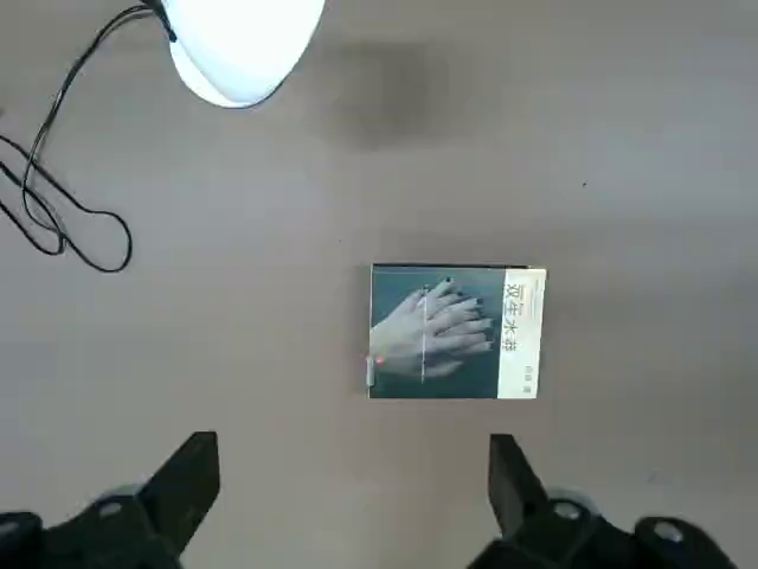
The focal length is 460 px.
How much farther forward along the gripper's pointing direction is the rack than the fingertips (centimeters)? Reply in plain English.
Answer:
This photo doesn't show any rack.
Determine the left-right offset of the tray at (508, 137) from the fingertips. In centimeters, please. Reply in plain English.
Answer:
I can't tell, because I don't see any tray.
